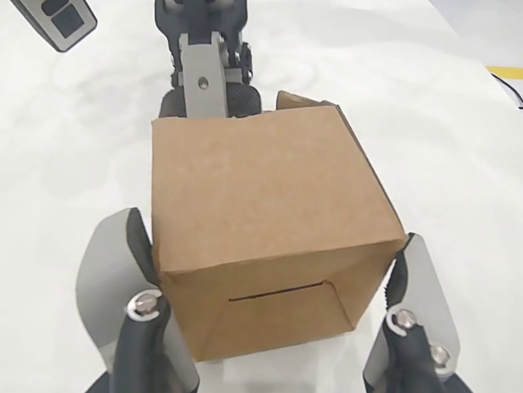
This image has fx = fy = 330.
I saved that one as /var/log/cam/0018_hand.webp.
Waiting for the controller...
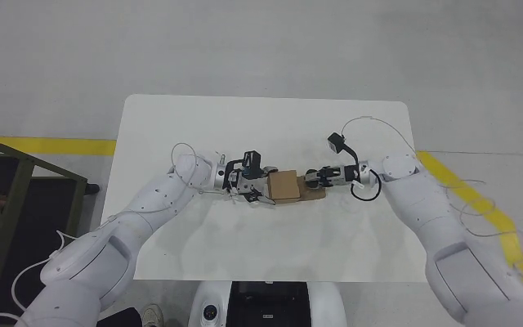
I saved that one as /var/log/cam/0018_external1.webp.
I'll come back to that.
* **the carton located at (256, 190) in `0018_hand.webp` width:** 79 millimeters
